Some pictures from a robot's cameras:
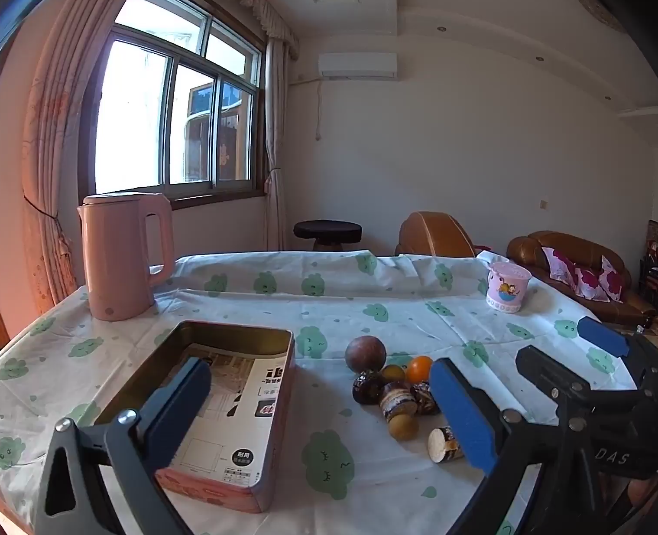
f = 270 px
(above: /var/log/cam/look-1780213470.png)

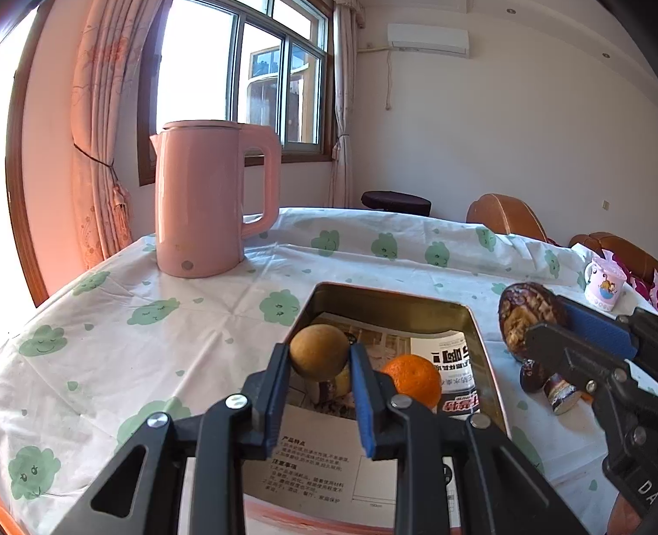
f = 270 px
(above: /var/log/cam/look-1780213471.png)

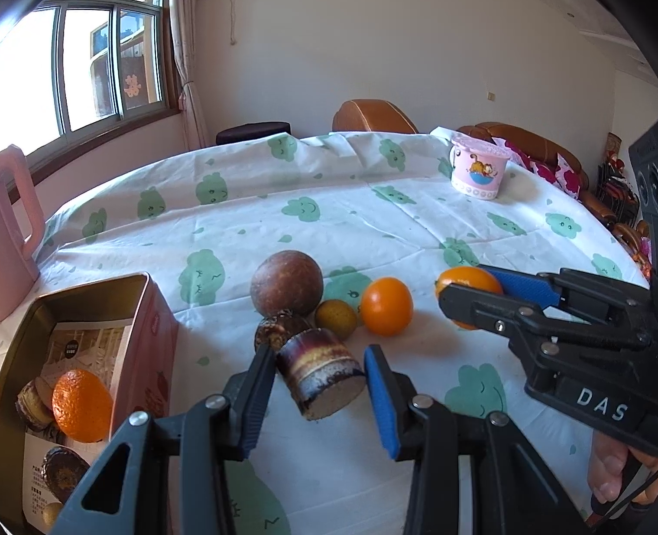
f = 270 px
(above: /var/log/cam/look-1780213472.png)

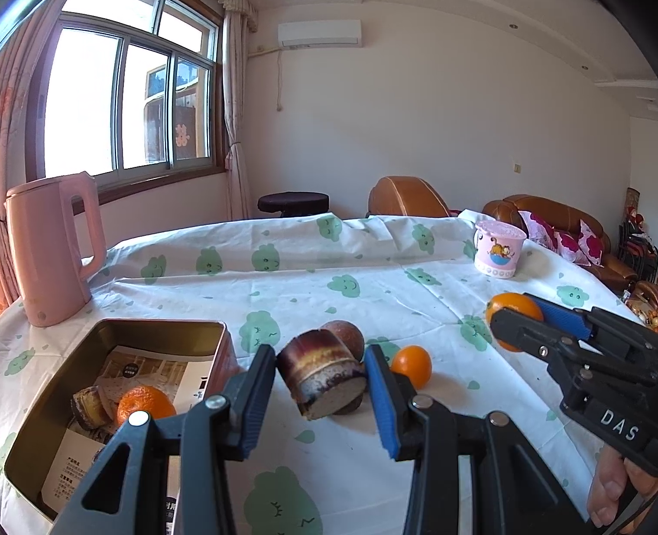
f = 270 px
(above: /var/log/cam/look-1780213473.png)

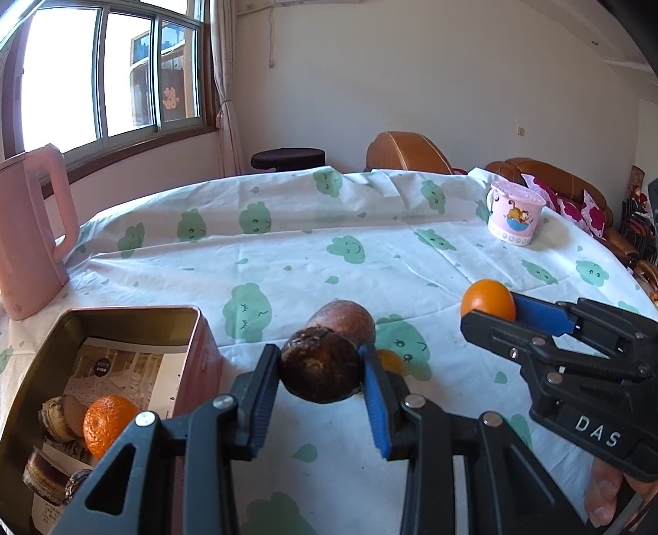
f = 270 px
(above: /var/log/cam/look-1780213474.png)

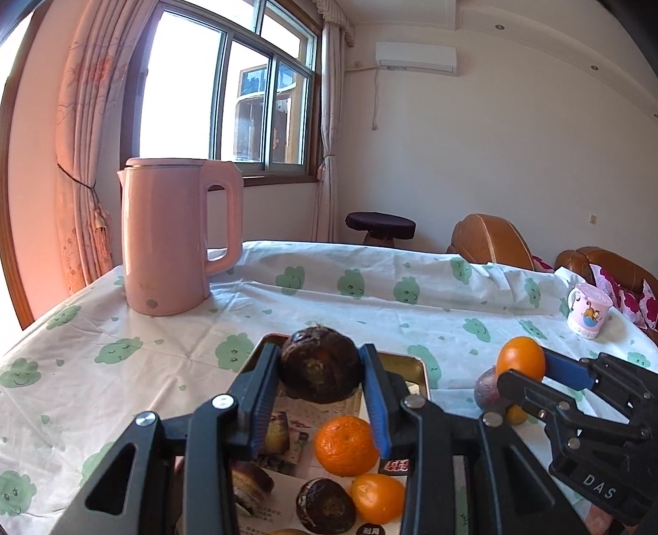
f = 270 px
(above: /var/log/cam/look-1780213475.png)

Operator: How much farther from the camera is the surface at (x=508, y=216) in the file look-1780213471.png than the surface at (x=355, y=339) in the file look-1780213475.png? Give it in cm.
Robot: 88.6
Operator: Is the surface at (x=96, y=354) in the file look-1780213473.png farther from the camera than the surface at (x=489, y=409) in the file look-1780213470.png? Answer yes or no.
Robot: yes
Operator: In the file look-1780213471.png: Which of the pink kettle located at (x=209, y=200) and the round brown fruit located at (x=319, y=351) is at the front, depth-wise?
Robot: round brown fruit
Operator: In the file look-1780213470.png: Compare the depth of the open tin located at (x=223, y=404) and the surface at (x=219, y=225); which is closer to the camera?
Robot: open tin located at (x=223, y=404)
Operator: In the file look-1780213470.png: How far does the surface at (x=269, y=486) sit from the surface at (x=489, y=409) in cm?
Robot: 15.4
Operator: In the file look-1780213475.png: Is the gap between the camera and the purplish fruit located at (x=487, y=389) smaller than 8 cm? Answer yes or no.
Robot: no
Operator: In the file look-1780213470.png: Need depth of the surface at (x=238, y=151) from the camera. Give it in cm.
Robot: 210.7
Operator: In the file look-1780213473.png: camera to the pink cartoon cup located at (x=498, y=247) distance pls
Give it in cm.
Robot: 38.7
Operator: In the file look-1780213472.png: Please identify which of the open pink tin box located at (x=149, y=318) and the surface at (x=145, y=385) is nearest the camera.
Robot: surface at (x=145, y=385)
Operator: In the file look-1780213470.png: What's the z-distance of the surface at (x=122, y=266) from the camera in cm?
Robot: 34.8
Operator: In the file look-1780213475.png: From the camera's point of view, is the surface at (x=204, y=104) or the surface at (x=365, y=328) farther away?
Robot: surface at (x=204, y=104)
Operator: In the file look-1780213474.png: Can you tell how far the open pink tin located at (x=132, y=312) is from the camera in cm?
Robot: 15.3
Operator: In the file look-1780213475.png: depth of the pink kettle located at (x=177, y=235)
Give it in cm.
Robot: 30.7
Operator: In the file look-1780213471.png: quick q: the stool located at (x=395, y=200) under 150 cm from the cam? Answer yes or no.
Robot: no
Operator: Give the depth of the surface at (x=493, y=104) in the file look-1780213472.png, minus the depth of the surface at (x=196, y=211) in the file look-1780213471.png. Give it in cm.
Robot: 165.8
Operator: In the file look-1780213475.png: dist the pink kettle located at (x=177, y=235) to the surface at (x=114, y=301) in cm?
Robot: 15.6
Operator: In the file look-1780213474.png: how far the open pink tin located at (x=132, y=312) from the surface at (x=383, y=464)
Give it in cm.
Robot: 19.5
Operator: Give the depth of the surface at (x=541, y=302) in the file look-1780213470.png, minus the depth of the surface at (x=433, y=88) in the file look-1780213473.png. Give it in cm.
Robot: -154.5
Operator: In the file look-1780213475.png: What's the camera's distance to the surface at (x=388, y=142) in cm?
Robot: 231.0
